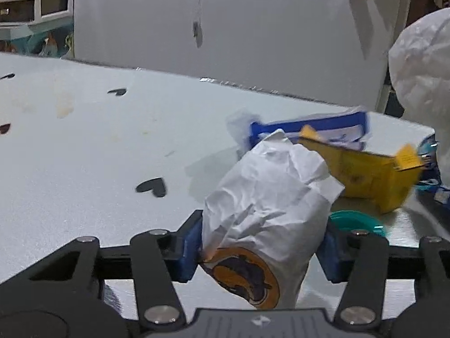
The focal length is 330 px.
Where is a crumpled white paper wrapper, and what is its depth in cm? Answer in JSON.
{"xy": [270, 203], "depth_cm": 11.6}
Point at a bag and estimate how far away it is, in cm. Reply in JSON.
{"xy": [439, 83], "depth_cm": 14.5}
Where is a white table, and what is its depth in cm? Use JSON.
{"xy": [38, 154], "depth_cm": 28.4}
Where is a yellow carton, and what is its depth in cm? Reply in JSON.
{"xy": [367, 177], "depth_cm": 25.0}
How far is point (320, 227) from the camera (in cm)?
11.6
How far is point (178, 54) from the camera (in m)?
1.059
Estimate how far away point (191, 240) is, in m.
0.115
